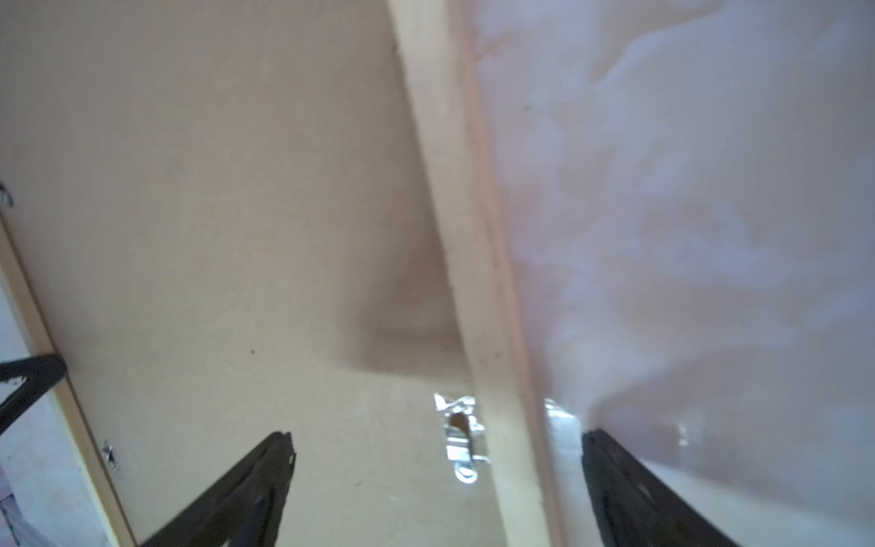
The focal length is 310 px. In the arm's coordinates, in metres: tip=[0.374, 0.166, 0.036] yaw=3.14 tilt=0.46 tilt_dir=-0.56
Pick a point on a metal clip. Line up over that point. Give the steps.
Metal clip: pixel (461, 436)
Where the gripper would land: (456, 402)
Error right in the picture ≈ 0.003 m
Error up in the picture ≈ -0.014 m
Picture right, in the arm's axes = (cos(yaw), sin(yaw)) = (cos(3.14), sin(3.14)) = (-1.000, 0.002)
Picture up, in the arm's axes = (-sin(yaw), cos(yaw)) = (-0.002, -1.000)
Move = error right · picture right + error up · picture up = 0.003 · (-1.000, 0.002) + (-0.014) · (-0.002, -1.000) = (-0.003, 0.014) m
Target = tip + move = (0.374, 0.166) + (-0.003, 0.014) = (0.371, 0.180) m
Distance to move = √((-0.003)² + 0.014²) = 0.014 m
Lined up before the move (within 0.02 m)? 0.014 < 0.02, so yes
